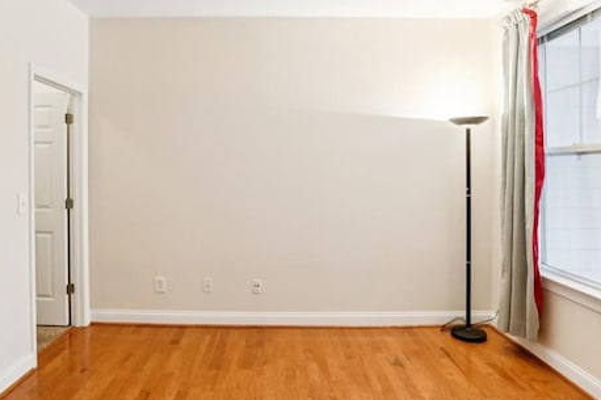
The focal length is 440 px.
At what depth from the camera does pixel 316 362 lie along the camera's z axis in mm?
3061

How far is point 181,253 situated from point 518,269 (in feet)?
8.46

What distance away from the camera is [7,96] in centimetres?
245

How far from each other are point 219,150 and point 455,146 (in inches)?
78.8

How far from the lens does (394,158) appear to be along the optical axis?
148 inches

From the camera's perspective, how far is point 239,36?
3.63 metres

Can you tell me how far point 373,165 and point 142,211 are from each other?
6.60 feet

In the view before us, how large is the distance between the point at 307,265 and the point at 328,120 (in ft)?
4.11

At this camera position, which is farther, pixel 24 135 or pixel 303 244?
pixel 303 244

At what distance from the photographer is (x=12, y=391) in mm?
2514

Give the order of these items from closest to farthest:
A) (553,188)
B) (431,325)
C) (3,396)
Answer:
(3,396)
(553,188)
(431,325)

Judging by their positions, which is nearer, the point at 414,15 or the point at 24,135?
the point at 24,135

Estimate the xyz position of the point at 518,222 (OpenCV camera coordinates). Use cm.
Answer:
(151, 15, 317)

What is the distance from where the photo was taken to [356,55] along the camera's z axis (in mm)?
3702

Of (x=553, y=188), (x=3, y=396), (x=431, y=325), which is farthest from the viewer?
(x=431, y=325)

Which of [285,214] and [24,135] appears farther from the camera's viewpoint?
[285,214]

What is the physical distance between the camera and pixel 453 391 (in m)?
2.71

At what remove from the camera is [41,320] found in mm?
3567

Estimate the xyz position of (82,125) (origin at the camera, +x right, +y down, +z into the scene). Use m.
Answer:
(-1.83, -0.63, 3.50)

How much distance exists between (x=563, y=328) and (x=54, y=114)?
13.4 feet

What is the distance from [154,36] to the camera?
3.58 metres

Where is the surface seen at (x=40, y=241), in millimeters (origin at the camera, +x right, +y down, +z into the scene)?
(-2198, 354, 3525)

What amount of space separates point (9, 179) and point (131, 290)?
4.98 ft
